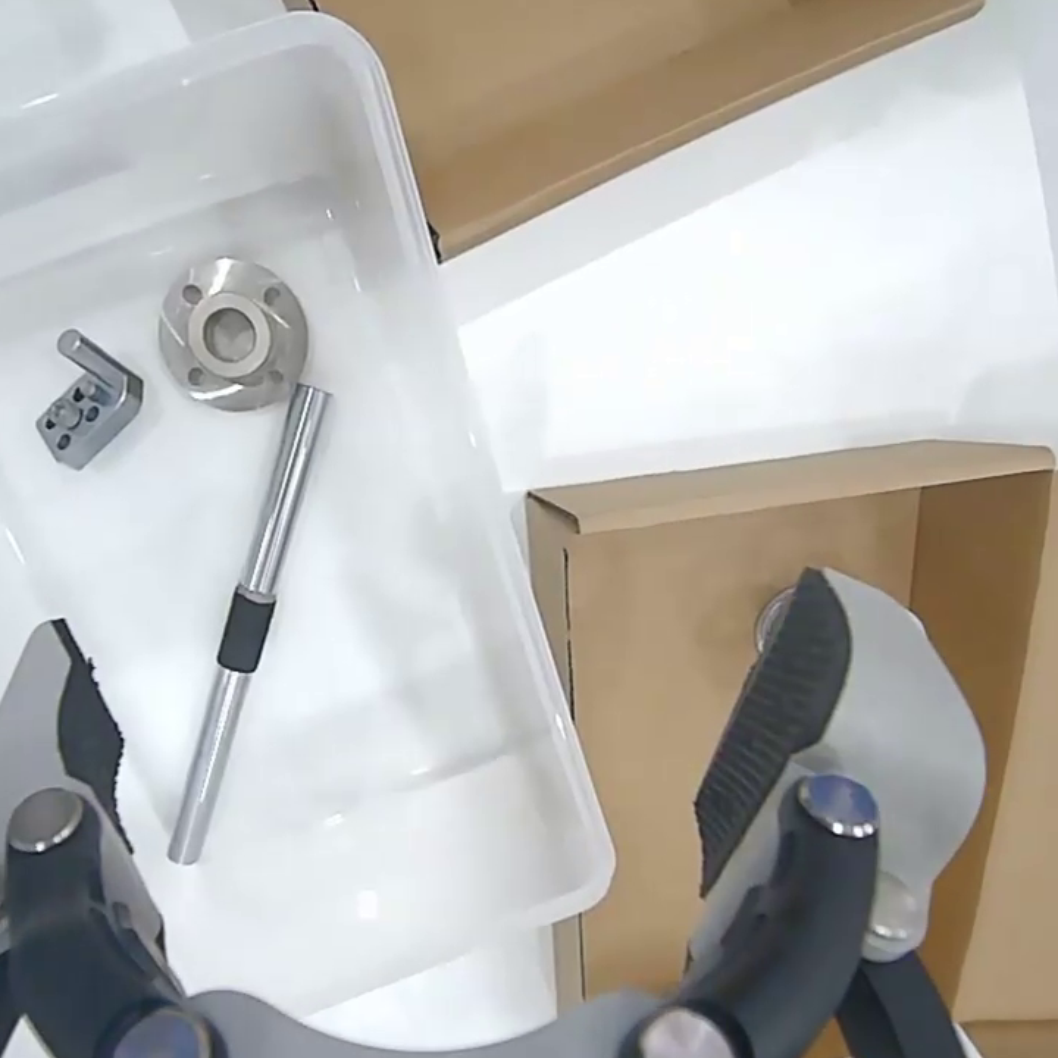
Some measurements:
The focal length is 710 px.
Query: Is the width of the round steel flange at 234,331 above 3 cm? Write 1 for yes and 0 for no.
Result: 1
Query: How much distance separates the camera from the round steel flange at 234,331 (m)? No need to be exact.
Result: 0.28 m
